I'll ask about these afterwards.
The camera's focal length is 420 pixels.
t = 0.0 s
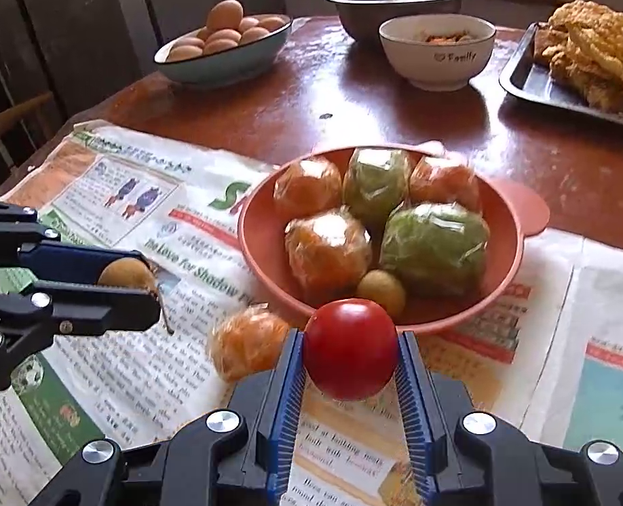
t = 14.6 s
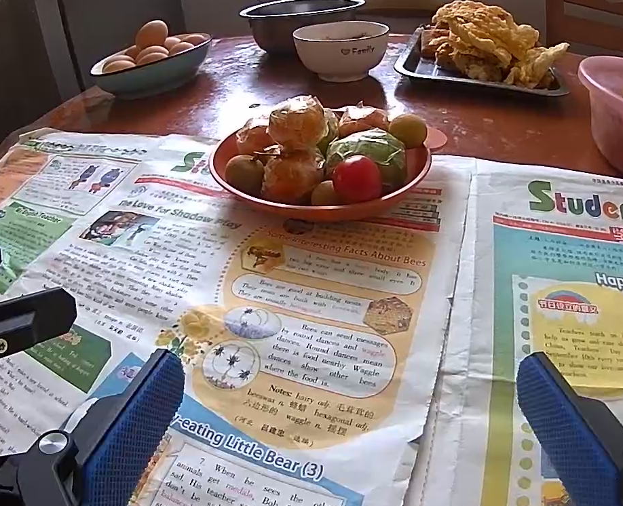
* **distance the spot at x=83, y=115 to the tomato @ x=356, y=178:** 18.2 inches
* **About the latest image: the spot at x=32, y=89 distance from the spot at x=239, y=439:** 39.6 inches
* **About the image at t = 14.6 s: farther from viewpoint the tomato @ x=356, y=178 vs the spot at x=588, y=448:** The tomato @ x=356, y=178
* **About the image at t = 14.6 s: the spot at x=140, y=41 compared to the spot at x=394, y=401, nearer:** The spot at x=394, y=401
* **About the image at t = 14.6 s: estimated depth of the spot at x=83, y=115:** 19.5 inches
